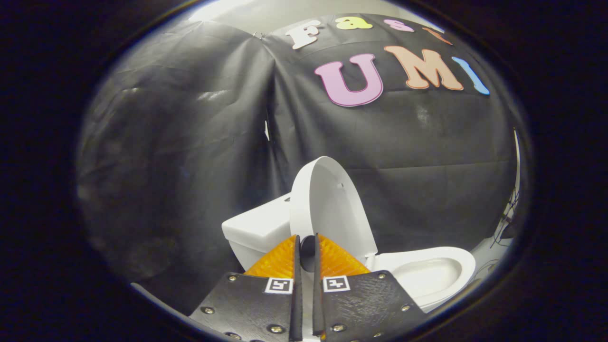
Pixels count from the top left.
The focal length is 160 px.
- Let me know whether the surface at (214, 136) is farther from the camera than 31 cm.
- yep
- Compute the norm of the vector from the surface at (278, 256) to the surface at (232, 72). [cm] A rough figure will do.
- about 89 cm
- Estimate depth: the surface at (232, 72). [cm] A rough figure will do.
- about 54 cm
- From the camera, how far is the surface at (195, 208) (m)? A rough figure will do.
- about 0.42 m
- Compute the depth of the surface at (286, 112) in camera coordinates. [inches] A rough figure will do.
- about 28 in
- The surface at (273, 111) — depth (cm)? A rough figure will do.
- about 69 cm
